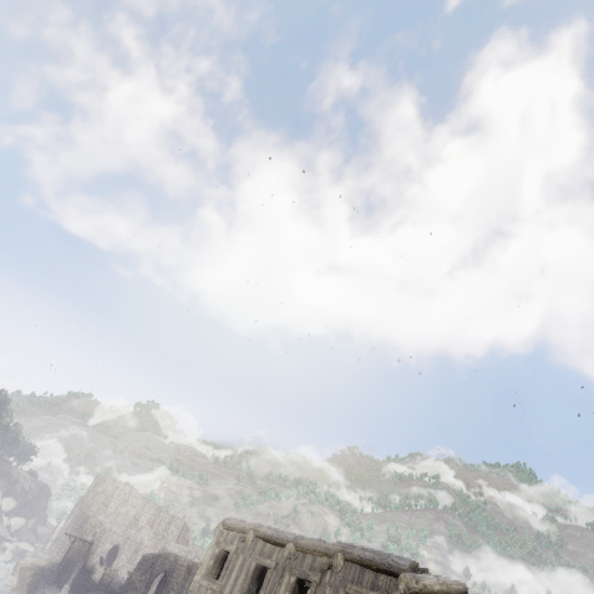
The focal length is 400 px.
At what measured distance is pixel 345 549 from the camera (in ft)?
36.6

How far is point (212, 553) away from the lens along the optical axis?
1517cm

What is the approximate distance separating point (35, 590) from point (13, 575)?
13.0 ft

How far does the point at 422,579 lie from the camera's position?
963 cm

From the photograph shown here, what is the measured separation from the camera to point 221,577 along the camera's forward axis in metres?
14.0

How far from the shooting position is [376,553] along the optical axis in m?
10.5

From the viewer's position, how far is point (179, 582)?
3325cm

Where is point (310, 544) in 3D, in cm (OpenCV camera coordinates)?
(43, 768, 1215)

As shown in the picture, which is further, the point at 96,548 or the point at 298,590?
the point at 96,548

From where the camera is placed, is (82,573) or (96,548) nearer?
(82,573)

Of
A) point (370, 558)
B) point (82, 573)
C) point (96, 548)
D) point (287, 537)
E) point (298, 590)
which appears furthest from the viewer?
point (96, 548)

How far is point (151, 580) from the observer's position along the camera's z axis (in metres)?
48.9

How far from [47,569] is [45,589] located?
7.12 m

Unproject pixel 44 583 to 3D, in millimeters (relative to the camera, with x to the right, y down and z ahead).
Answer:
(-27319, 31478, 43368)

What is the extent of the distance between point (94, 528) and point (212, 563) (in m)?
47.8

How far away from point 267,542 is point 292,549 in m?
1.49

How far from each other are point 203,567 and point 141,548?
64.2 m

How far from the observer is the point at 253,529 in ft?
47.1

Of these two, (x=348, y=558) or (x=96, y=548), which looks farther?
(x=96, y=548)

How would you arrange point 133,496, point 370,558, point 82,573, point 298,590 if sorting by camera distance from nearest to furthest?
point 370,558, point 298,590, point 82,573, point 133,496

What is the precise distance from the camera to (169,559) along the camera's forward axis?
166 feet

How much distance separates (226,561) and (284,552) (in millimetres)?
4338

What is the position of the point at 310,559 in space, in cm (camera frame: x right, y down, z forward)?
(42, 797, 1190)
